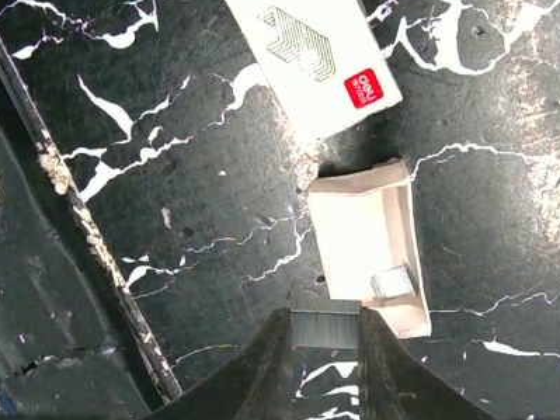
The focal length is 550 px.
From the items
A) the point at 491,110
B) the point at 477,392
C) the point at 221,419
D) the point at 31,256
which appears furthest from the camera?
the point at 31,256

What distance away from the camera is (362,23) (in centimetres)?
14.1

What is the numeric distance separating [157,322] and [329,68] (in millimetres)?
116

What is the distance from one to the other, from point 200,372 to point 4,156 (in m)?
0.104

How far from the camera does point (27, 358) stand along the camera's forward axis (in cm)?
23.1

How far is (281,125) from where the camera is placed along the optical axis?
17.2 cm

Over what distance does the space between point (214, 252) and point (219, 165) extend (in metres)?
0.031

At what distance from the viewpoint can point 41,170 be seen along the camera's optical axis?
0.203m

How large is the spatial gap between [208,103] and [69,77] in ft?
0.149

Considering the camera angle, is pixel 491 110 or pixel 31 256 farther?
pixel 31 256

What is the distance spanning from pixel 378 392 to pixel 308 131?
0.083 metres

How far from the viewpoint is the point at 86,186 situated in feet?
0.637

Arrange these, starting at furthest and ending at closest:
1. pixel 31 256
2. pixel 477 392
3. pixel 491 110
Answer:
1. pixel 31 256
2. pixel 477 392
3. pixel 491 110

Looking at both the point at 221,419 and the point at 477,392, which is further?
the point at 477,392

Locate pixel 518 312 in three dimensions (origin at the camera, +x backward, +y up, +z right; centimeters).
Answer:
(-17.5, -3.4, 8.0)

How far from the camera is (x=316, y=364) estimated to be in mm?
199

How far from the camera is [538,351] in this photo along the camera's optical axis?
178 mm

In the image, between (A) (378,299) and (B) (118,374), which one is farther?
(B) (118,374)

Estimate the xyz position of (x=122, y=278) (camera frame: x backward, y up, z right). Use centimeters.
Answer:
(-20.4, -2.5, -5.7)

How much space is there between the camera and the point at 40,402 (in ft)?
0.779

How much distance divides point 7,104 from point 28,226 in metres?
0.044

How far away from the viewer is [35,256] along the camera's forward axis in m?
0.214

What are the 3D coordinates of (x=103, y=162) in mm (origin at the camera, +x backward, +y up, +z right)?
(-190, 15, -58)
